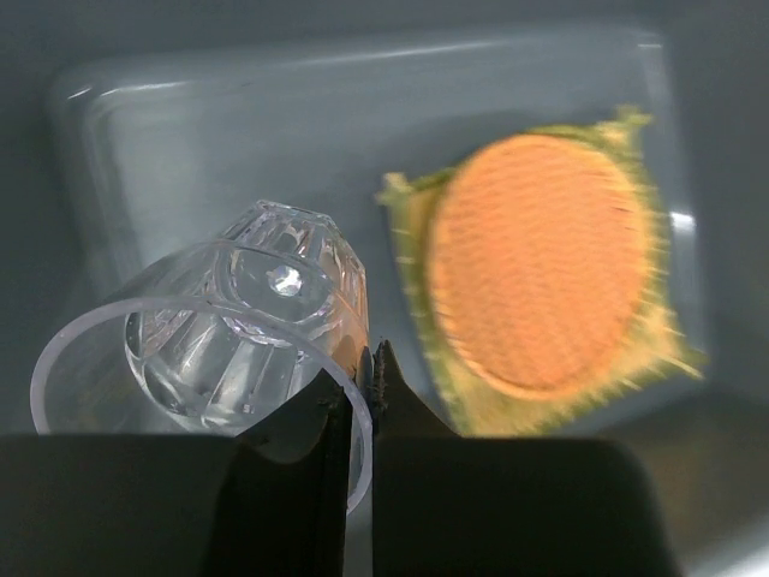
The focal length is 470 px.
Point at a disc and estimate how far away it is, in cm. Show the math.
Position in the image: (536, 265)
Endpoints: (496, 387), (575, 140)
Size in pixels = sqrt((575 - 496)**2 + (387 - 140)**2) = 259 px
Real size ~ 18.5 cm
Depth = focal length * real size / size in pixels = 470 * 18.5 / 259 = 33.6 cm
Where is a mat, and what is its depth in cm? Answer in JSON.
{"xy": [413, 204], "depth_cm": 30.6}
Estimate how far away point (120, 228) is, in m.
0.271
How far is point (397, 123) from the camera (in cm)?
31.9
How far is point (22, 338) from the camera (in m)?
0.184
